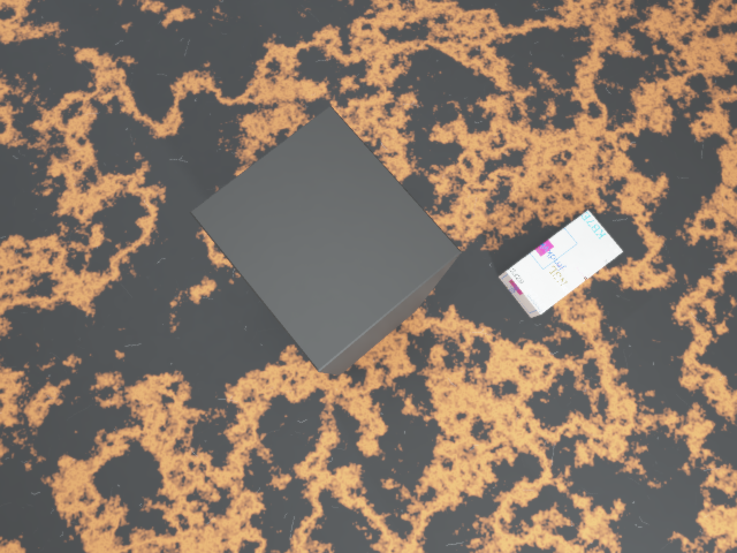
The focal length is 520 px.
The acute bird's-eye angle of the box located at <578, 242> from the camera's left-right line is 36°.
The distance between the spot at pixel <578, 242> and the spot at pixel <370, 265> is 28.2 cm.
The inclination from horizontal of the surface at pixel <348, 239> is 0°.
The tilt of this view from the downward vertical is 11°.
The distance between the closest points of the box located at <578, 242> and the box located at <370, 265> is 8.3 cm.
